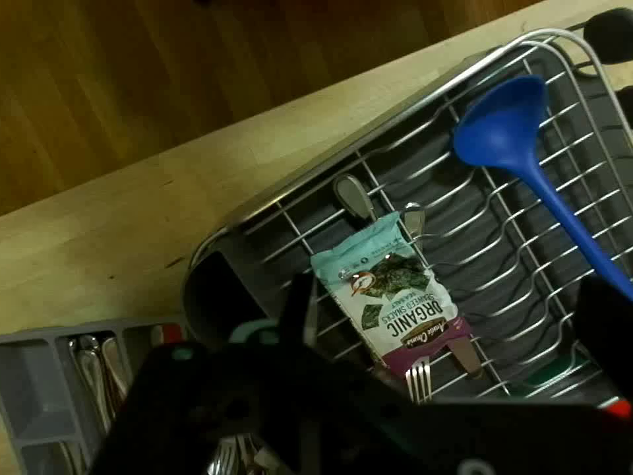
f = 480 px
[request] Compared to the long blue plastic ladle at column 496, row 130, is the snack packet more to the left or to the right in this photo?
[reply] left
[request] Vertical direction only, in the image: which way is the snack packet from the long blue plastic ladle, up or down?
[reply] down
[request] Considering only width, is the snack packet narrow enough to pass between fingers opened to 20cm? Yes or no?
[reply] yes
